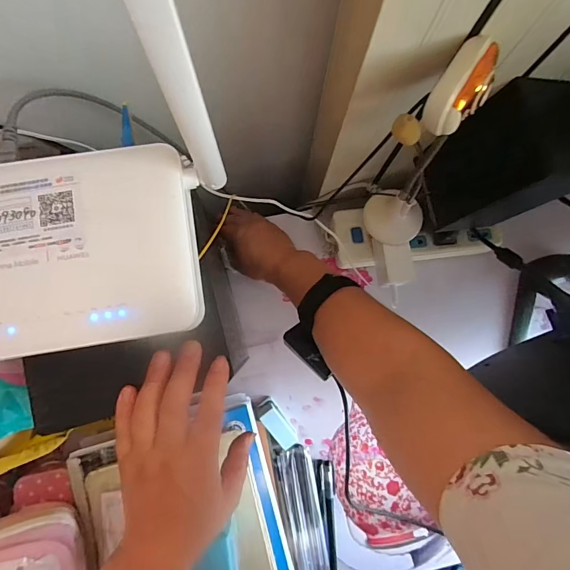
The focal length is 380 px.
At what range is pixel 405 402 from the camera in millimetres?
277

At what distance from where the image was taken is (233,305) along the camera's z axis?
0.509 meters

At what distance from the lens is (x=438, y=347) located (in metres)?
0.309

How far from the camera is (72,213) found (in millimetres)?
260

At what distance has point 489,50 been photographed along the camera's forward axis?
0.827 feet

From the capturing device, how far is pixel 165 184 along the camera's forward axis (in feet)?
0.875

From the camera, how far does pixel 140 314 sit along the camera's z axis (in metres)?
0.256

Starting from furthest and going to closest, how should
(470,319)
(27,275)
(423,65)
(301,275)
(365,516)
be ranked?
(470,319) → (365,516) → (301,275) → (423,65) → (27,275)

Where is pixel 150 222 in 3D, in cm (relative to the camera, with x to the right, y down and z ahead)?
(-9.3, -4.3, 26.3)

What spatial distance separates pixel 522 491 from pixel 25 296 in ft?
1.023

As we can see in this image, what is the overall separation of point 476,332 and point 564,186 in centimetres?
25.0

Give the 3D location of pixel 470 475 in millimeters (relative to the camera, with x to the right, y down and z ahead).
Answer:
(103, 106, 211)

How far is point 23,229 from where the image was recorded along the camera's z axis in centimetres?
25.7

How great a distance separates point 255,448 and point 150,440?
7.99 inches

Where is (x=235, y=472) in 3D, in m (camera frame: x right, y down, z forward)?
(-0.038, 0.145, 0.295)

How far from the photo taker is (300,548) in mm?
465

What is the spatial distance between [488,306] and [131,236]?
0.499m

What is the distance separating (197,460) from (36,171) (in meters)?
0.229

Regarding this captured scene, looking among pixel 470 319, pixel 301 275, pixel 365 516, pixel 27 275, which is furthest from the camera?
pixel 470 319

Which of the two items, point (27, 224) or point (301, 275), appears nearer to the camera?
point (27, 224)

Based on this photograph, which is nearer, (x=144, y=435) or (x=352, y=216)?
(x=144, y=435)

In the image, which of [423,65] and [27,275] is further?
[423,65]

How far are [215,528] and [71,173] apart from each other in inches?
10.66
